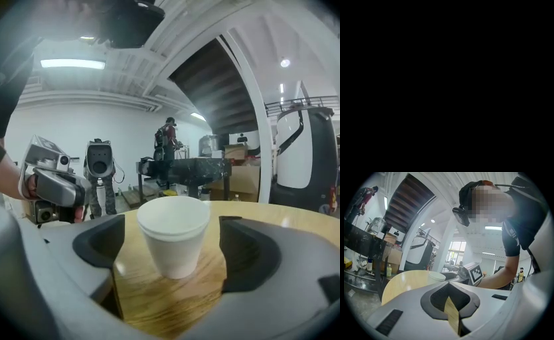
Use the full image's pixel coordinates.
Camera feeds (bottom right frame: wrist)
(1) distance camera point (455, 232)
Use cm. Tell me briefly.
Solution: 628 cm, roughly.
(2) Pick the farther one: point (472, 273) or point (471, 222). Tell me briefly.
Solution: The more distant is point (471, 222).
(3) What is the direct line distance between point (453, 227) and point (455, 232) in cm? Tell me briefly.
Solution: About 525 cm apart.
